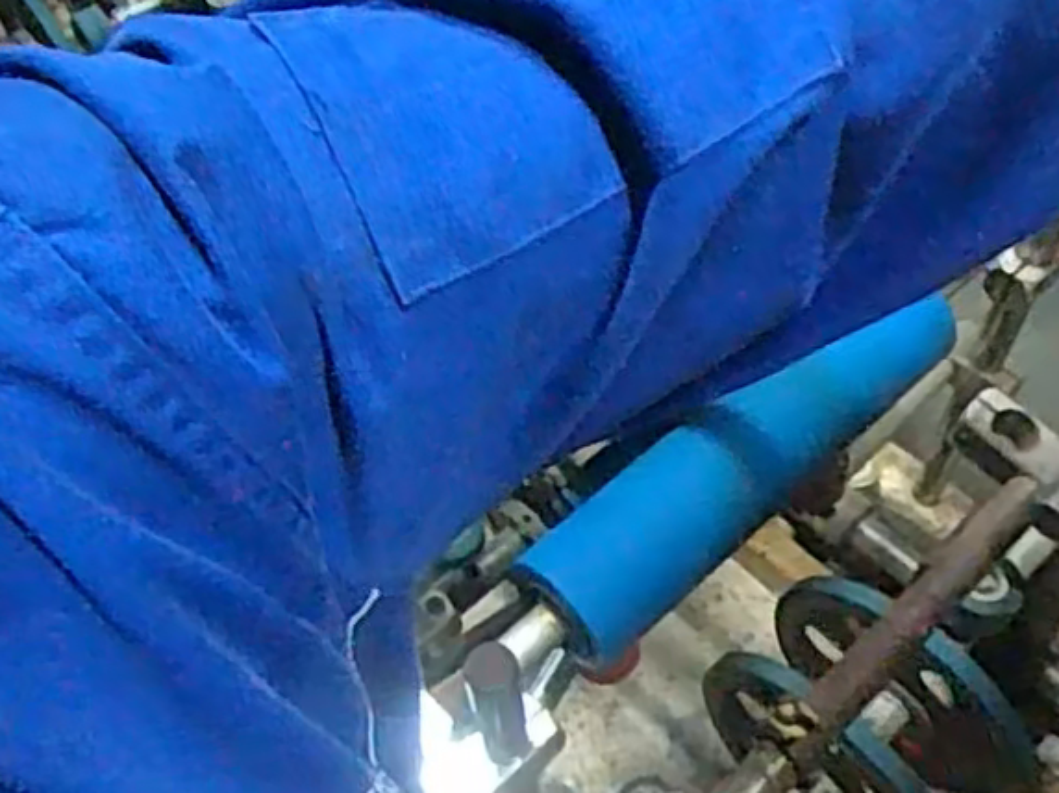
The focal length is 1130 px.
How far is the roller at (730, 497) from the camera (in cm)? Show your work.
Endpoints: (560, 616), (943, 295)
Actual size: about 29.5 cm
Size in pixels = sqrt((943 - 560)^2 + (616 - 295)^2) = 500 px
Distance from the camera = focal length * actual size / size in pixels = 1130 * 29.5 / 500 = 66.7 cm
